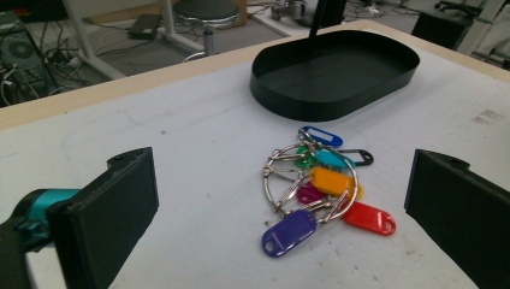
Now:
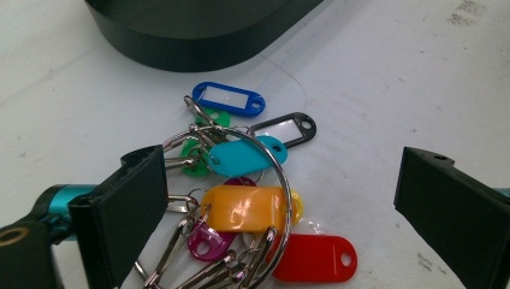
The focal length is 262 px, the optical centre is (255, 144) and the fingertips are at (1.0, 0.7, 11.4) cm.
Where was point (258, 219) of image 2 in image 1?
[338, 187]
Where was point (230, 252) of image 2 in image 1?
[322, 200]
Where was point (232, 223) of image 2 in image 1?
[324, 185]
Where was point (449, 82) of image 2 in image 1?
[469, 153]
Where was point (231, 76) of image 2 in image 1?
[322, 126]
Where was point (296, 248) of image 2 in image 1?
[357, 209]
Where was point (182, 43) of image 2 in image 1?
[298, 102]
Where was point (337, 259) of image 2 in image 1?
[382, 222]
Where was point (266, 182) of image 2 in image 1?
[344, 173]
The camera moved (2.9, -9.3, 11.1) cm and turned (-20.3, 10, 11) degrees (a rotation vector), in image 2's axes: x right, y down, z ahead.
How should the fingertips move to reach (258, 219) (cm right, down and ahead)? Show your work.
Same point in image 1: (338, 187)
Lens distortion: small
Without the rotation = (338, 187) rotated by (20.3, -10, -11) degrees = (288, 82)
Disparity in y = 82 − 219 = -137 px
Pixels from centre = 82 − 144 = -62 px
Depth = (focal length × move down − pixels from centre × move ahead) / disparity = (262 × (-9.3) − (-62) × 11.1) / (-137) = (-2436.6 − (-688.2)) / (-137) = -1748.4 / (-137) = 12.8 cm
Right of the camera = (x − centre x) × depth / focal length = (258 − 255) × 12.8 / 262 = 0.1 cm
Down from the camera = (y − centre y) × depth / focal length = (219 − 144) × 12.8 / 262 = 3.7 cm
Offset = (right, down, depth) − fingertips = (0.1, 3.7, 12.8) − (1.0, 0.7, 11.4) = (-0.9, 3.0, 1.4) cm
Between the fingers? no
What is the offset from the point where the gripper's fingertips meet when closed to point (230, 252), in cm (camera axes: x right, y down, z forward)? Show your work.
Same point in image 1: (322, 200)
Lens distortion: small
Without the rotation = (322, 200) rotated by (20.3, -10, -11) degrees = (275, 97)
Disparity in y = 97 − 252 = -155 px
Pixels from centre = 97 − 144 = -47 px
Depth = (focal length × move down − pixels from centre × move ahead) / disparity = (262 × (-9.3) − (-47) × 11.1) / (-155) = (-2436.6 − (-521.7)) / (-155) = -1914.9 / (-155) = 12.4 cm
Right of the camera = (x − centre x) × depth / focal length = (230 − 255) × 12.4 / 262 = -1.2 cm
Down from the camera = (y − centre y) × depth / focal length = (252 − 144) × 12.4 / 262 = 5.1 cm
Offset = (right, down, depth) − fingertips = (-1.2, 5.1, 12.4) − (1.0, 0.7, 11.4) = (-2.2, 4.4, 1.0) cm
Between the fingers? no
